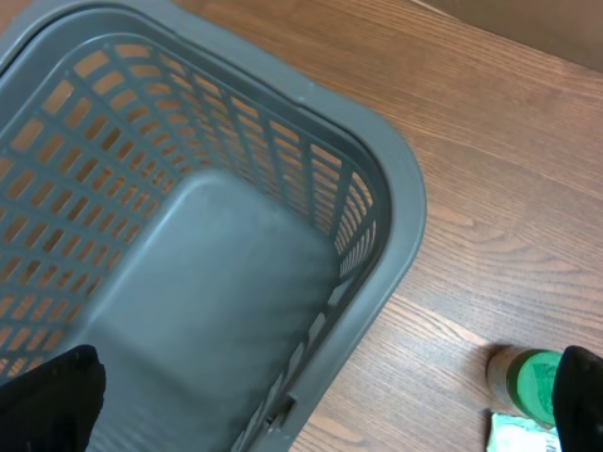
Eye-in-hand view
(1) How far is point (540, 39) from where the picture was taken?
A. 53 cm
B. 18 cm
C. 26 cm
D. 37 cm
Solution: A
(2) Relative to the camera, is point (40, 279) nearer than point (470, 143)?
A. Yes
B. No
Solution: A
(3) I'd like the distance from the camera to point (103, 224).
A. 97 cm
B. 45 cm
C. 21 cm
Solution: B
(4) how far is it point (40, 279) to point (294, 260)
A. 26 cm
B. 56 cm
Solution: A
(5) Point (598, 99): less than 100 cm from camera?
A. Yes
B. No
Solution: A
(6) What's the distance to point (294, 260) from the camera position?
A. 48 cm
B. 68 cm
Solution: A
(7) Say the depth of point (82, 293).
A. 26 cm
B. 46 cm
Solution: B
